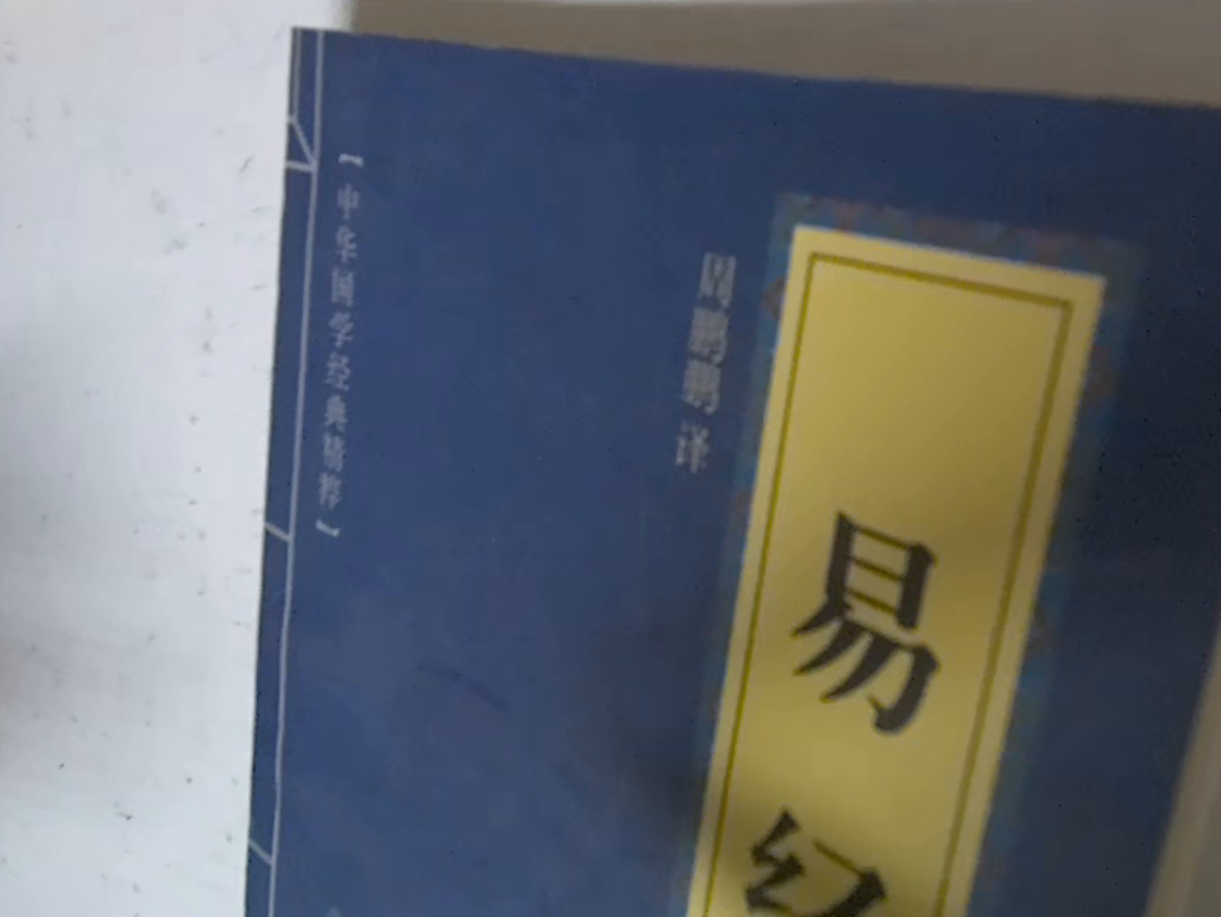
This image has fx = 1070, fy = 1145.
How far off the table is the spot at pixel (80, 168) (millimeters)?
approximately 0 mm
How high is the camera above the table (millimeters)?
approximately 100 mm
